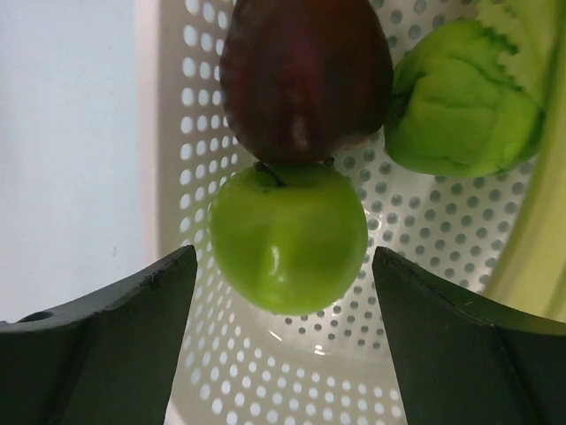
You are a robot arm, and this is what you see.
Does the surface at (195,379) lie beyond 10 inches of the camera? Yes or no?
No
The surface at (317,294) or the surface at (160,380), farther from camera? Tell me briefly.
Probably the surface at (317,294).
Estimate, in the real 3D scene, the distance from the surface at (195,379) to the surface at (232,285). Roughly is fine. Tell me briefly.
~3 inches
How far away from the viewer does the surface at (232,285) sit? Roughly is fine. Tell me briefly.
Estimated at 6 inches.
